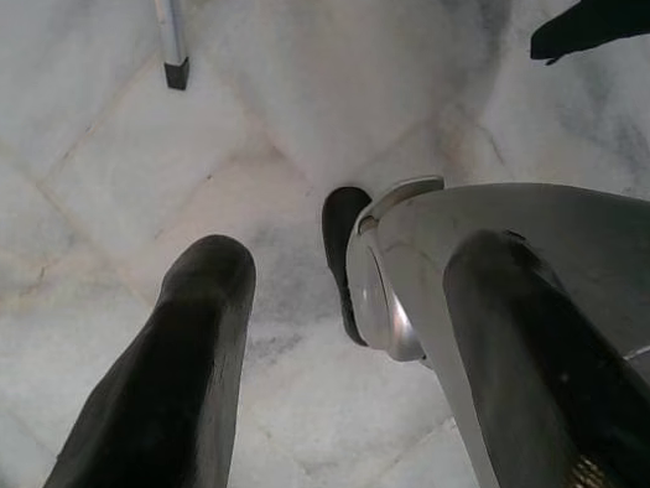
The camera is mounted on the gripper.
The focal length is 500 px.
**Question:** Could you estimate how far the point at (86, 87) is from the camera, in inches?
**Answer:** 22.2 in

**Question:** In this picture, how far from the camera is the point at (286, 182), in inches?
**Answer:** 23.0 in

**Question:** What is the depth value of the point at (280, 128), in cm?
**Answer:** 57.8 cm

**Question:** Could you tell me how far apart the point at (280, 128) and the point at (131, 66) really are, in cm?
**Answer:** 18.3 cm

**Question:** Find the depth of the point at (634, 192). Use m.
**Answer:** 0.608 m

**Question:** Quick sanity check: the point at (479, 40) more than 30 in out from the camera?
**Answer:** no

